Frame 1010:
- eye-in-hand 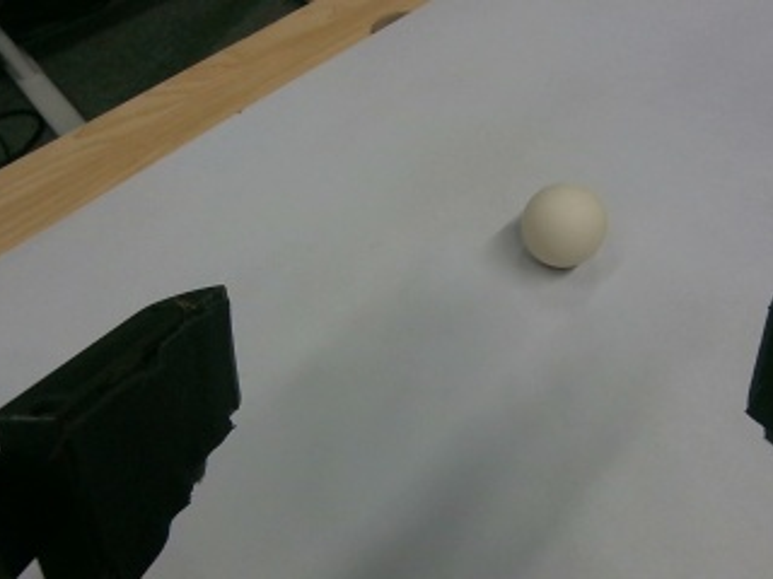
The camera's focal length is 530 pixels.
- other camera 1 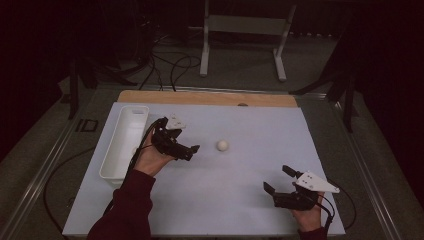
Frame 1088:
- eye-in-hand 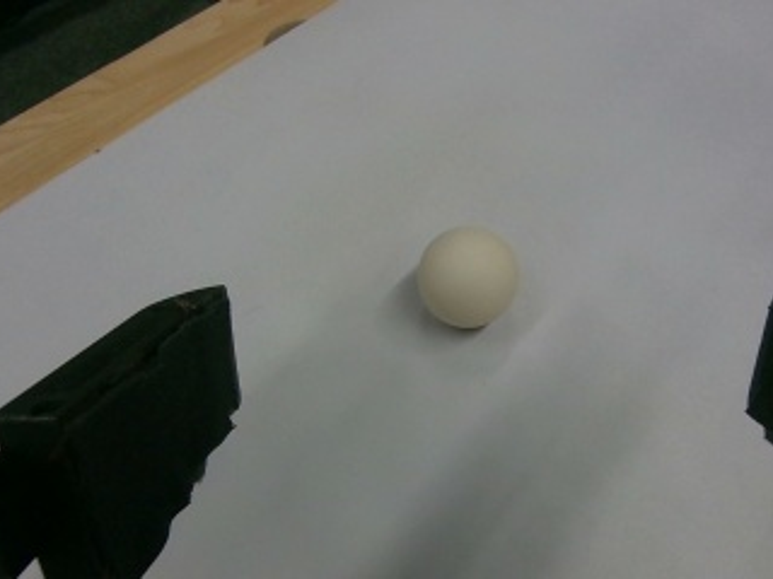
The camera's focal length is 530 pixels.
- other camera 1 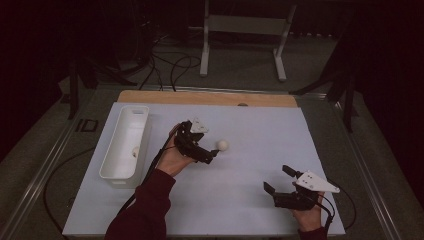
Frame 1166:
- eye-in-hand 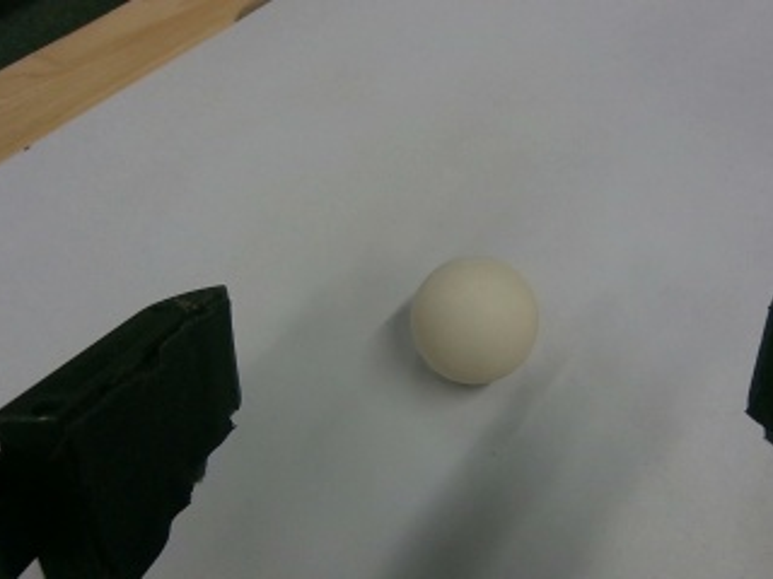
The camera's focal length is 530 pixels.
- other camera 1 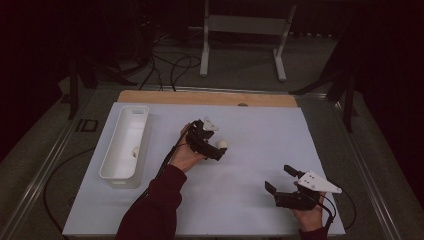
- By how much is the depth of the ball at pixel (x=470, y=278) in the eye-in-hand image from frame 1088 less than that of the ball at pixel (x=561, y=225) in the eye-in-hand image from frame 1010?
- 4.2 centimeters
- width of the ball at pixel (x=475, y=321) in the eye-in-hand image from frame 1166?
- approximately 4.0 centimeters
